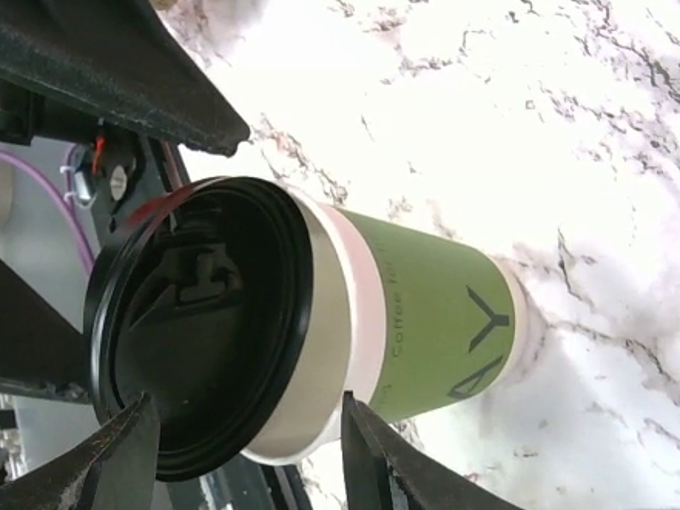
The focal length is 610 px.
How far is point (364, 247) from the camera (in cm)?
17.5
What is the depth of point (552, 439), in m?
0.232
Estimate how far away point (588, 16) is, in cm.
21.7
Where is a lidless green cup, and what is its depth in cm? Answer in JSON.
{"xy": [417, 318], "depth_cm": 18.3}
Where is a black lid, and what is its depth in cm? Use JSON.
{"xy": [201, 288], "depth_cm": 17.0}
